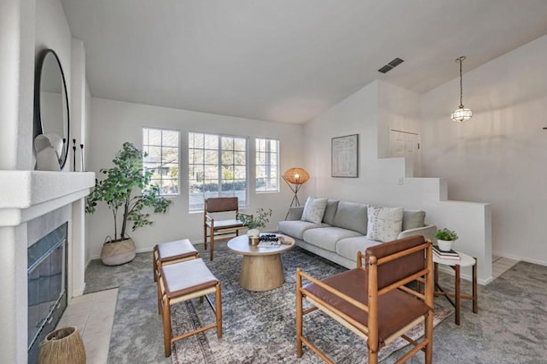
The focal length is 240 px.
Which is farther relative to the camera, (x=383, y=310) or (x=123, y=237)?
(x=123, y=237)

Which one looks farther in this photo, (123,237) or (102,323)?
(123,237)

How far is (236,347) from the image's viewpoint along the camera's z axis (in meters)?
1.83

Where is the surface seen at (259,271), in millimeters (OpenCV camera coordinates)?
(-153, 1019, 2744)

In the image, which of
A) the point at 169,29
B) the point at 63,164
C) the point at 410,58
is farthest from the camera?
the point at 410,58

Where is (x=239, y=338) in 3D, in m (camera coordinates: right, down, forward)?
(-0.27, 1.25, 1.93)

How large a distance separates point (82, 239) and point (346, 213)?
3532 mm

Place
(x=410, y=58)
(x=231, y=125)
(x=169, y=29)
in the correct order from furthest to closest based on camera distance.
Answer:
1. (x=231, y=125)
2. (x=410, y=58)
3. (x=169, y=29)

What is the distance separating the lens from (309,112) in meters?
5.11

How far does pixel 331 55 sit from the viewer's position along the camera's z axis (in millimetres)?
3311

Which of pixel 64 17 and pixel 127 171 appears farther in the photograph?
pixel 127 171

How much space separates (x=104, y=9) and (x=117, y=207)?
263 cm

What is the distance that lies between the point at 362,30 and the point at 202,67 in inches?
82.8

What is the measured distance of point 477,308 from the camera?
2.29 meters

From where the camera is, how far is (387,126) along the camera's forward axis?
13.7 feet

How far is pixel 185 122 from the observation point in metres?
4.45

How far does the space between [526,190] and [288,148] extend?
4.14 m

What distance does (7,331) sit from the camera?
44.6 inches

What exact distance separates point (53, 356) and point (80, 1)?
282 cm

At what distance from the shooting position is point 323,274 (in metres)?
3.17

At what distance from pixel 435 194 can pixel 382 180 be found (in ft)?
2.73

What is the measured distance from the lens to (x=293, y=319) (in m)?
2.16

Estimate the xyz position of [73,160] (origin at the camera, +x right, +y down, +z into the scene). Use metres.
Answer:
(-2.10, -0.23, 2.58)
